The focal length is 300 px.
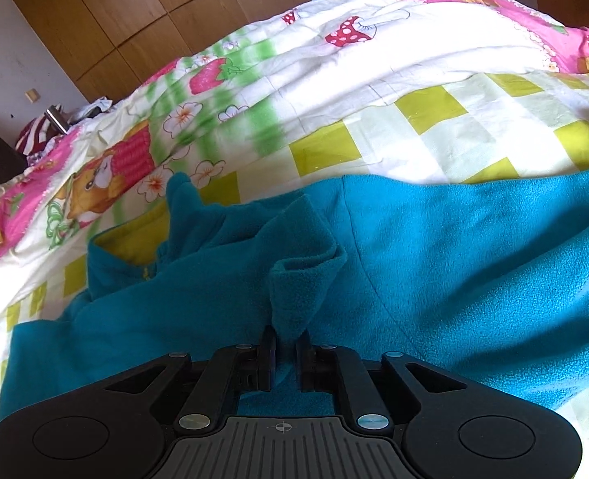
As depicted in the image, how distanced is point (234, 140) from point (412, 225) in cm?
21.6

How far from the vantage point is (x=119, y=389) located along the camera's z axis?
0.063 m

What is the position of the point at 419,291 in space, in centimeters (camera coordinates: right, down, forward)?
(7.1, 2.8, 16.2)

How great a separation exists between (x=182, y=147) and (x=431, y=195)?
292 mm

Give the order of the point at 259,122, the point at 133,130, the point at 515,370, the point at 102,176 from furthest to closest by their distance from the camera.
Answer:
1. the point at 133,130
2. the point at 102,176
3. the point at 259,122
4. the point at 515,370

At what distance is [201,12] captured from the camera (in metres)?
1.404

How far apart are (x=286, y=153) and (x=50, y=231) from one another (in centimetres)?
44.4

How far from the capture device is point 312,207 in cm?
15.4

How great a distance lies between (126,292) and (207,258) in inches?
3.33

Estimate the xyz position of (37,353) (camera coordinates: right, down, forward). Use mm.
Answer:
(-259, 110, 207)

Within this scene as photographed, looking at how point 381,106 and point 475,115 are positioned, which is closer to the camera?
point 475,115

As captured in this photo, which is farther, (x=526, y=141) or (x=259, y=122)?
(x=259, y=122)

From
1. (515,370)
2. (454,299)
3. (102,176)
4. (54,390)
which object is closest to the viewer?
(515,370)

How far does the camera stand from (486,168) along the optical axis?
192 mm

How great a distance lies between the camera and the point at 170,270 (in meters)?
0.203

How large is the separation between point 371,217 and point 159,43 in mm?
2002

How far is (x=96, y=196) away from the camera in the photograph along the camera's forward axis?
0.384m

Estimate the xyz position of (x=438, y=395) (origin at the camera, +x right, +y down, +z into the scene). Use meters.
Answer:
(0.035, 0.037, 0.060)

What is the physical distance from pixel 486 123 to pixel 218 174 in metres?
0.256

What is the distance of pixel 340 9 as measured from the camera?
513mm

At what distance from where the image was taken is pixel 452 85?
9.36 inches

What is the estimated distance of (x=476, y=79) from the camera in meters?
0.229

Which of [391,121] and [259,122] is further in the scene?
[259,122]
